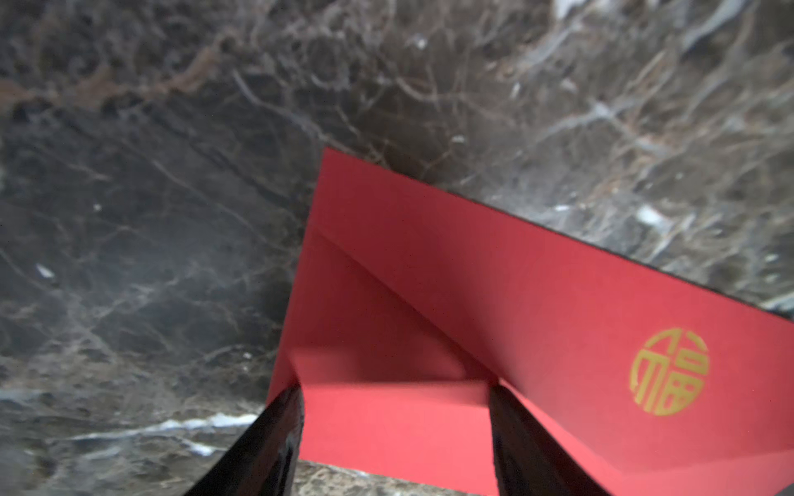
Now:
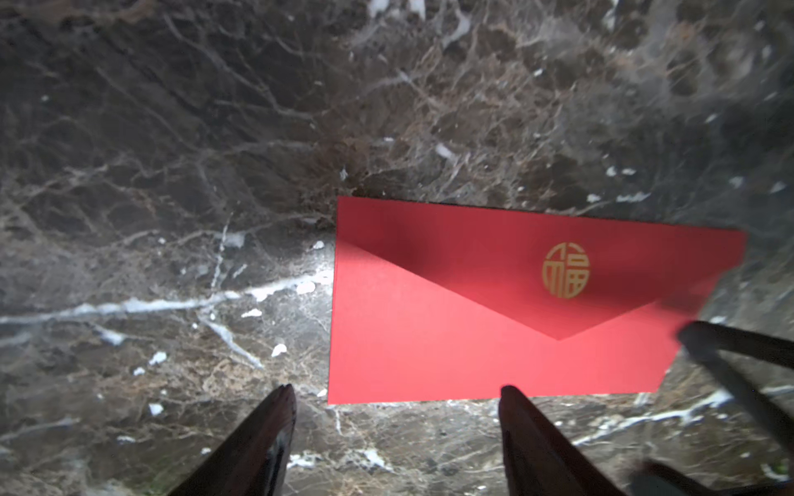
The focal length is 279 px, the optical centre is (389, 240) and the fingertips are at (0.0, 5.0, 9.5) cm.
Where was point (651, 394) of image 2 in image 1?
out of view
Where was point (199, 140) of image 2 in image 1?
[287, 238]
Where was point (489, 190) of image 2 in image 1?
[715, 265]
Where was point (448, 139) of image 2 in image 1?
[660, 197]
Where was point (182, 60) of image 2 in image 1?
[261, 134]
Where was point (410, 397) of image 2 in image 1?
out of view
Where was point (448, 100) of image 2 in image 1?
[673, 138]
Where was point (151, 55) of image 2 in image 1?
[219, 133]
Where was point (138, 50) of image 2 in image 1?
[202, 129]
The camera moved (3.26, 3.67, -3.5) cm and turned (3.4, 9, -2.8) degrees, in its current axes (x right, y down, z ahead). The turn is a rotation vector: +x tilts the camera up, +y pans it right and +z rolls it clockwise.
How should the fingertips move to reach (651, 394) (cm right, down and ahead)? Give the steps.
In image 1: out of view, so can't triangulate
Depth ≈ 19.4 cm
Right of the camera ≈ 18.3 cm
Down from the camera ≈ 10.1 cm
From the fingertips = (right, down, depth) − fingertips = (18.3, 10.1, 19.4) − (0.0, 5.0, 9.5) = (18.3, 5.1, 9.9) cm
Between the fingers? no
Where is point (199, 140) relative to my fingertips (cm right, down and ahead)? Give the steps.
In image 1: (287, 238)
Lens distortion: small
Corrected for the turn = (287, 238) rotated by (-3.4, -9, 2.8) degrees = (234, 249)
Disparity in y = 249 − 140 = 109 px
Pixels from centre = 249 − 240 = 9 px
Depth = (focal length × move down − pixels from centre × move ahead) / disparity = (279 × 3.67 − 9 × (-3.5)) / 109 = (1023.93 − (-31.5)) / 109 = 1055.43 / 109 = 9.7 cm
Right of the camera ≈ -6.6 cm
Down from the camera ≈ -3.2 cm
From the fingertips = (right, down, depth) − fingertips = (-6.6, -3.2, 9.7) − (0.0, 5.0, 9.5) = (-6.6, -8.2, 0.2) cm
Between the fingers? no
